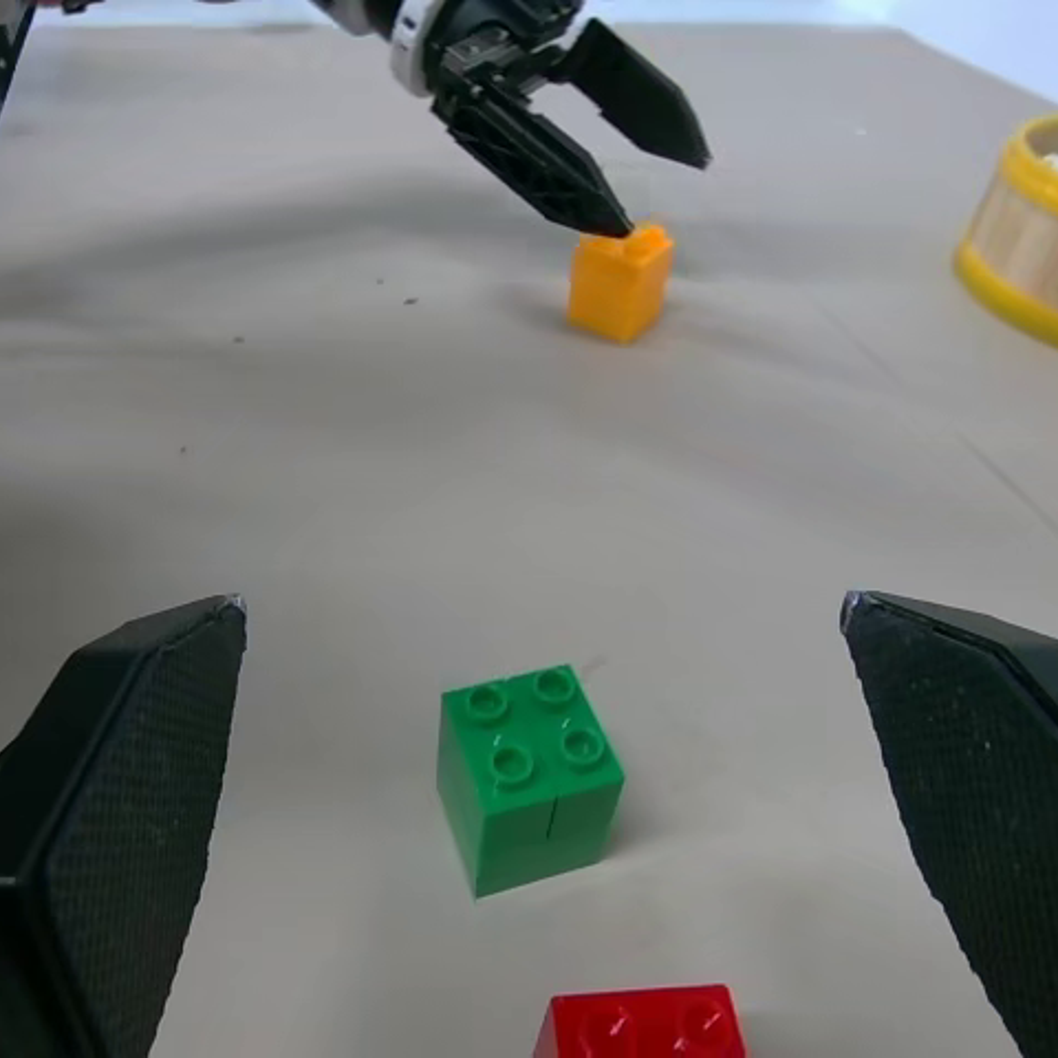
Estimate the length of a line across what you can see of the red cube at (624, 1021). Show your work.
Actual span ≈ 3.1 cm
Edge pixels: (545, 1021), (737, 1021)
Span in the image = 737 − 545 = 192 px
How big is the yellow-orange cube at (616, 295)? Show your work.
Actual span ≈ 3.9 cm
Edge pixels: (609, 338), (626, 238)
Span in the image = √((626 − 609)² + (338 − 238)²) = 101 px
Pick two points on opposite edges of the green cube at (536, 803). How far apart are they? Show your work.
Actual span ≈ 4.3 cm
Edge pixels: (500, 679), (557, 871)
Span in the image = √((557 − 500)² + (871 − 679)²) = 200 px
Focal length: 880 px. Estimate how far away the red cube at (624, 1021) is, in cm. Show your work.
Distance from the camera = focal length × actual span ÷ span in the image = 880 × 3.1 ÷ 192 = 14.2 cm
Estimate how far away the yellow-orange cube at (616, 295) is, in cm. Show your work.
Distance from the camera = focal length × actual span ÷ span in the image = 880 × 3.9 ÷ 101 = 34.0 cm
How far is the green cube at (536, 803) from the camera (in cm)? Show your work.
Distance from the camera = focal length × actual span ÷ span in the image = 880 × 4.3 ÷ 200 = 18.9 cm
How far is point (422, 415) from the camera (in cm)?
31.0
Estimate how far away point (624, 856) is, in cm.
19.6
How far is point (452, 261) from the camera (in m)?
0.396
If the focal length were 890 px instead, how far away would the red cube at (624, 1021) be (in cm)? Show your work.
Distance from the camera = focal length × actual span ÷ span in the image = 890 × 3.1 ÷ 192 = 14.4 cm
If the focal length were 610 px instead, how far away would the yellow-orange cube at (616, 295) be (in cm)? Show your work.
Distance from the camera = focal length × actual span ÷ span in the image = 610 × 3.9 ÷ 101 = 23.6 cm
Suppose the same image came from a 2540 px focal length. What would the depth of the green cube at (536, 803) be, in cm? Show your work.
Distance from the camera = focal length × actual span ÷ span in the image = 2540 × 4.3 ÷ 200 = 54.6 cm
